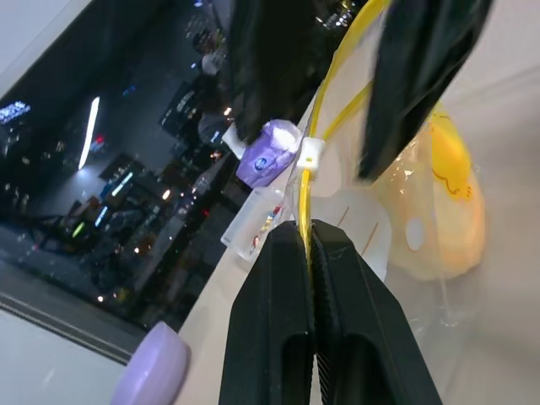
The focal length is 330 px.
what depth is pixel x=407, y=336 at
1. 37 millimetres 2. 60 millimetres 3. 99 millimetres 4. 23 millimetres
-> 2. 60 millimetres
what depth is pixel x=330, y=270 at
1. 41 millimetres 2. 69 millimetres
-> 2. 69 millimetres
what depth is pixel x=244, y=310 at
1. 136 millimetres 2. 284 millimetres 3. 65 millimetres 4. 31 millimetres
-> 3. 65 millimetres
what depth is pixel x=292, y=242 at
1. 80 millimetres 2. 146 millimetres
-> 1. 80 millimetres
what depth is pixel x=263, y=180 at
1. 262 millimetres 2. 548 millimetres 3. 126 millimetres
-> 2. 548 millimetres
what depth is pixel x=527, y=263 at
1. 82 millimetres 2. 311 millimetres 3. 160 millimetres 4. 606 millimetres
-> 3. 160 millimetres
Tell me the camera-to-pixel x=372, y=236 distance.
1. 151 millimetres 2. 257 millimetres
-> 1. 151 millimetres
